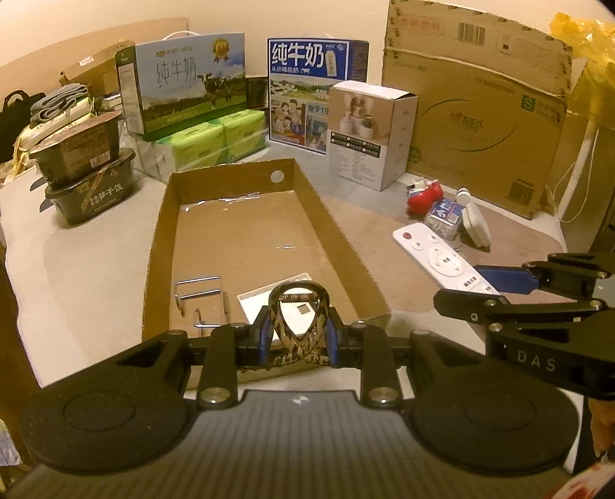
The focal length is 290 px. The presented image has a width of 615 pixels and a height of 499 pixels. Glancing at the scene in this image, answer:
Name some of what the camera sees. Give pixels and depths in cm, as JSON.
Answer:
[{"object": "table", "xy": [76, 276], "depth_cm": 32.8}, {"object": "cardboard tray", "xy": [326, 217], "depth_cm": 35.7}, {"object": "white product box", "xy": [369, 134], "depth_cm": 47.0}]

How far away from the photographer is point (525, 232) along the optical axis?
1.431 ft

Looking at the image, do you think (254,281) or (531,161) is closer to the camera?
(254,281)

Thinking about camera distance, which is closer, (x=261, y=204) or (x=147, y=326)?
(x=147, y=326)

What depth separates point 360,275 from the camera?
282 millimetres

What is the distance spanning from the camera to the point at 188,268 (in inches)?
13.69

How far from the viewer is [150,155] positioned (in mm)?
509

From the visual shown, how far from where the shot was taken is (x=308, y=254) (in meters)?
0.377

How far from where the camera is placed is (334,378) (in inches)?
9.74

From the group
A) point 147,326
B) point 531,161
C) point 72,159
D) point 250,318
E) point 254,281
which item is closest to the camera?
point 147,326

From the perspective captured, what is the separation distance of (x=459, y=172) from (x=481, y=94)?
175mm

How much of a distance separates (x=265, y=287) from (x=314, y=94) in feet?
1.508

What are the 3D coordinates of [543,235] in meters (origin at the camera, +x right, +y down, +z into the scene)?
(0.495, -0.014, 0.425)

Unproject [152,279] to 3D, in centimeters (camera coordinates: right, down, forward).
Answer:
(-14.9, 3.7, 26.1)

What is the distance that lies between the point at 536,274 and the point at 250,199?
42.6 centimetres

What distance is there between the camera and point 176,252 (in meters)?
0.369

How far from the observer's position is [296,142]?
2.210 ft

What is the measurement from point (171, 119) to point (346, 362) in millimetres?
555
